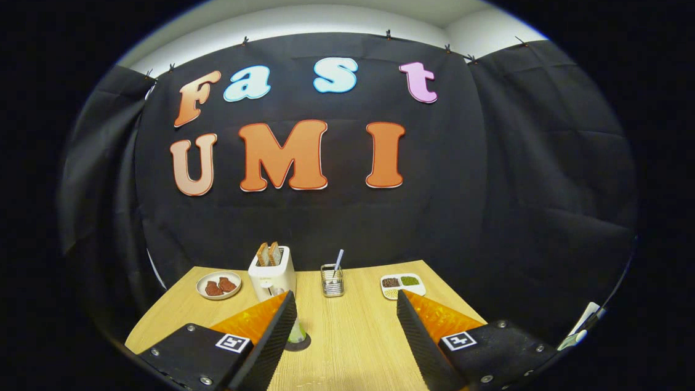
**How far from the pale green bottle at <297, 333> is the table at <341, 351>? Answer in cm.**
12.0 cm or so.

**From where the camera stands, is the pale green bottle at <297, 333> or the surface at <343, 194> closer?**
The pale green bottle at <297, 333> is nearer the lens.

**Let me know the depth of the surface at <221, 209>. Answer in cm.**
It's roughly 75.7 cm from the lens.

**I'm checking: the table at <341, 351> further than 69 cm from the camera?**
no

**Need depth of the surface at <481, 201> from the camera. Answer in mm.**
Maybe 820 mm.

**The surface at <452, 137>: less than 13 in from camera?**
no

